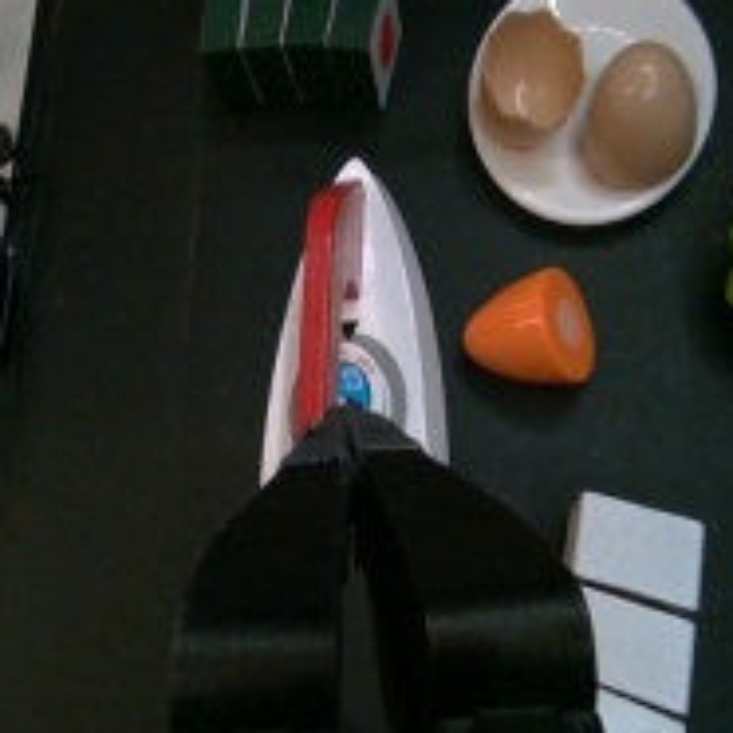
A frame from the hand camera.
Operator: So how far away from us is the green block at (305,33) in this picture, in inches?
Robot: 11.3 inches
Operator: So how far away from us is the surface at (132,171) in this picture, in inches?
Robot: 13.3 inches
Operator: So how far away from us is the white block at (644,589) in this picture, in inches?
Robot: 8.1 inches
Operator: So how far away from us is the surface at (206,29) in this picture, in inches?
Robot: 11.9 inches
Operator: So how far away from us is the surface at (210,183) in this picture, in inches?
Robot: 12.8 inches
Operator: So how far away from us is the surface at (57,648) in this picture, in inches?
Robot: 11.0 inches
